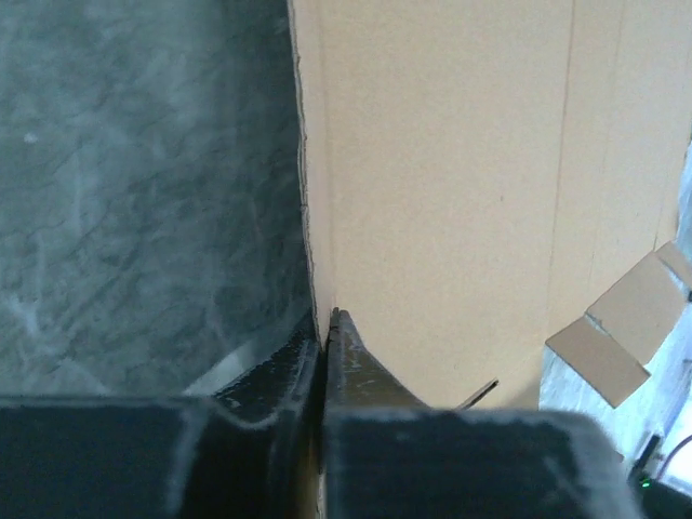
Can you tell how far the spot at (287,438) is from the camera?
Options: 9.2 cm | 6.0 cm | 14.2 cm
6.0 cm
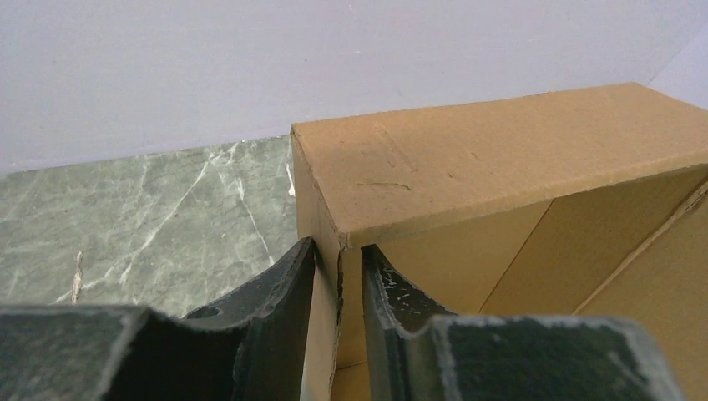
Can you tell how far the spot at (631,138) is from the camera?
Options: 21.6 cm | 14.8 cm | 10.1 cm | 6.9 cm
14.8 cm
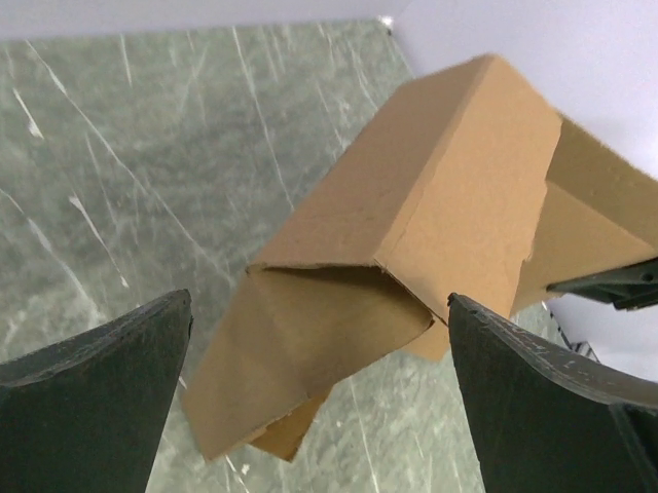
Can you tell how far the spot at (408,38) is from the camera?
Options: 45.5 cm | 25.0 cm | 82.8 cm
82.8 cm
